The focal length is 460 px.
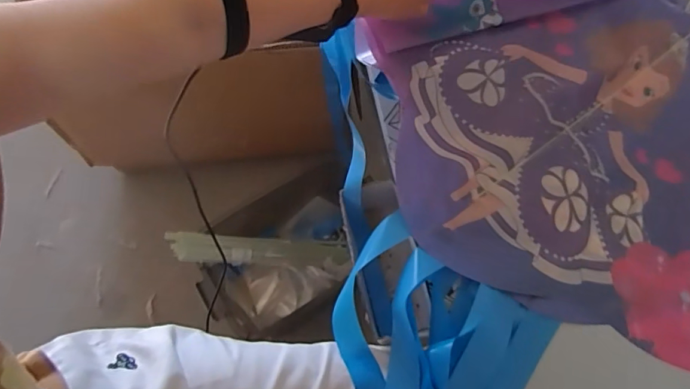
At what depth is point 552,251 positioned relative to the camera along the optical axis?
0.580 meters

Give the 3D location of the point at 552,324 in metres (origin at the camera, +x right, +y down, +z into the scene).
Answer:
(0.255, 0.159, 0.545)

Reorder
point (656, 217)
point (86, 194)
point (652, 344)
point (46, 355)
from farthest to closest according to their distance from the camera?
point (86, 194) → point (656, 217) → point (652, 344) → point (46, 355)

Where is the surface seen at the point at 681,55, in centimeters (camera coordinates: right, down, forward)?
(48.4, -19.9, 63.5)

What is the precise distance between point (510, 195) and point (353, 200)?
8.39 inches

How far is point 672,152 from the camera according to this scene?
0.604 metres

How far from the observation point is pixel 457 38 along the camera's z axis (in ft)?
1.998

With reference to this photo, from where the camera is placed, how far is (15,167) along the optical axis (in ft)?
3.672

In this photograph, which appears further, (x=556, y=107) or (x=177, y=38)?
(x=556, y=107)

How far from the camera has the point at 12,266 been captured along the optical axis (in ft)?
3.616

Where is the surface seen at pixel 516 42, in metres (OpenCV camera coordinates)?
(0.236, -0.208, 0.615)

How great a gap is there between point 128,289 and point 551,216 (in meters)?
0.961

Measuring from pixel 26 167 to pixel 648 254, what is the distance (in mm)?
1289

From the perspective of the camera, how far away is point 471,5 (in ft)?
1.970

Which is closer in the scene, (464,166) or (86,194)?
(464,166)

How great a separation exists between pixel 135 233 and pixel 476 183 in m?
0.891

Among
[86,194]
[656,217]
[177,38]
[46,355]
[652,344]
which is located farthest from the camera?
[86,194]

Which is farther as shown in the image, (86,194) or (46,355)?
(86,194)

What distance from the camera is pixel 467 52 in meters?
0.607

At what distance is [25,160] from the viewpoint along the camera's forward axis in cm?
112.6

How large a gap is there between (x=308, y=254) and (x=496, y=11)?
0.594m

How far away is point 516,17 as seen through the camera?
1.993ft

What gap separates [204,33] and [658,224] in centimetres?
59.4
